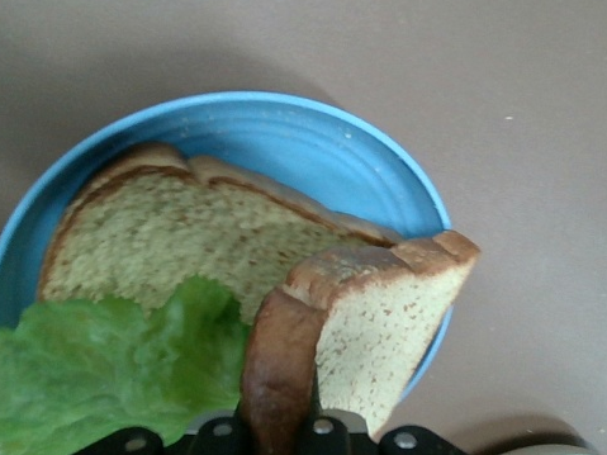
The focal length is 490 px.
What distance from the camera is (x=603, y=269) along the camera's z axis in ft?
0.979

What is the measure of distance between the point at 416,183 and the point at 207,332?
118mm

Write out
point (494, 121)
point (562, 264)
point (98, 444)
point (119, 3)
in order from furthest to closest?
point (562, 264) > point (494, 121) > point (119, 3) > point (98, 444)

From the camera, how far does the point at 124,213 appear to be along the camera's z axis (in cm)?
17.9

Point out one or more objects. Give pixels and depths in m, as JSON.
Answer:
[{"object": "blue plate", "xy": [325, 155], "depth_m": 0.213}, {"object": "lettuce", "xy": [94, 369], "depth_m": 0.167}, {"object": "top bread slice", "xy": [382, 321], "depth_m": 0.160}]

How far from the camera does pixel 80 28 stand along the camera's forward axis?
0.583 ft

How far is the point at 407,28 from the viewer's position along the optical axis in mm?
205

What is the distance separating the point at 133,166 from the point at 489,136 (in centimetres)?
16.6

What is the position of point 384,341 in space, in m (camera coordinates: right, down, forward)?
(0.027, 0.038, 0.167)

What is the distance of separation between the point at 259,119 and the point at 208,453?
127 millimetres

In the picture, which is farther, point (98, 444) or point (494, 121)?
point (494, 121)

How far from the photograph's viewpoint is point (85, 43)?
0.592ft

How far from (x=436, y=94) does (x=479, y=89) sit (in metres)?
0.022

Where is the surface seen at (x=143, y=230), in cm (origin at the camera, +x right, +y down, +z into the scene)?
(-5.8, 0.1, 18.0)

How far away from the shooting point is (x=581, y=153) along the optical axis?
0.256 meters

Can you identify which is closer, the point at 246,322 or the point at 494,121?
the point at 246,322

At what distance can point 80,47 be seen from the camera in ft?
0.592

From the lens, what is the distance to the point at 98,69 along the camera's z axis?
185 millimetres
